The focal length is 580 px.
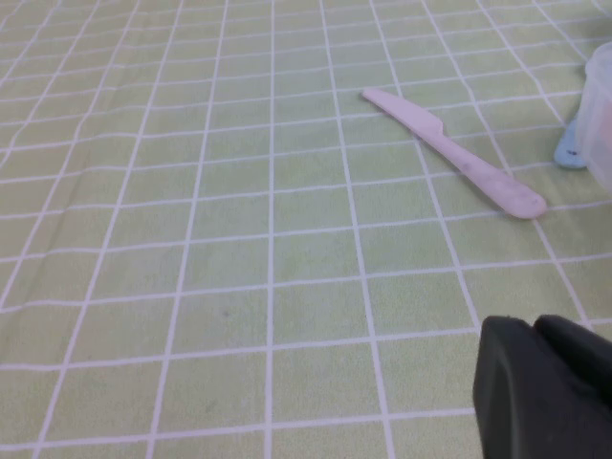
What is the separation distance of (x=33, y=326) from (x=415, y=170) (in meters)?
0.236

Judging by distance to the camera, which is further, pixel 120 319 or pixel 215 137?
pixel 215 137

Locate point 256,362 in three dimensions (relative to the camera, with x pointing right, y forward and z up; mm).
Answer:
(-24, 269, -59)

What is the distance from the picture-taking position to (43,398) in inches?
10.52

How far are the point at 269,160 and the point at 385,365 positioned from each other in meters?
0.183

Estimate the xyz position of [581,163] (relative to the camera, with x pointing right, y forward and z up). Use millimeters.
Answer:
(160, 343, 42)

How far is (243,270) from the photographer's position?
0.316m

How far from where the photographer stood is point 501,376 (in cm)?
9.6

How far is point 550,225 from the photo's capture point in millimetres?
317

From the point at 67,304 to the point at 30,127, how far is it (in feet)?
0.721

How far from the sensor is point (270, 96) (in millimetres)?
465

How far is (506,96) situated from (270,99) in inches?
6.99

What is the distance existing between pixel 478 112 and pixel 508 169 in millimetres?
73

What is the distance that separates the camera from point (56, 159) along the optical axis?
0.427m

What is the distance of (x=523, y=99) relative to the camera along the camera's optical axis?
418 mm

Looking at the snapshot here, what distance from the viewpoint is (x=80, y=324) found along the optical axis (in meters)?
0.299

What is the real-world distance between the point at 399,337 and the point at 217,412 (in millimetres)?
89

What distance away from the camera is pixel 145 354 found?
280mm

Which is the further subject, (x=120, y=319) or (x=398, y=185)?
(x=398, y=185)

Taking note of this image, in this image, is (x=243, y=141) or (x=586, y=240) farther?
(x=243, y=141)

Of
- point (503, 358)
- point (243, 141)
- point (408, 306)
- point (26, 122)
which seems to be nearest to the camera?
point (503, 358)

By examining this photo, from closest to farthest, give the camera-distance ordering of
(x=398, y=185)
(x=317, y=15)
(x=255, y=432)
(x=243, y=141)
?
(x=255, y=432) < (x=398, y=185) < (x=243, y=141) < (x=317, y=15)

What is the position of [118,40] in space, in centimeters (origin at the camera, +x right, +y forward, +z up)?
(-19.0, 58.7, 19.5)
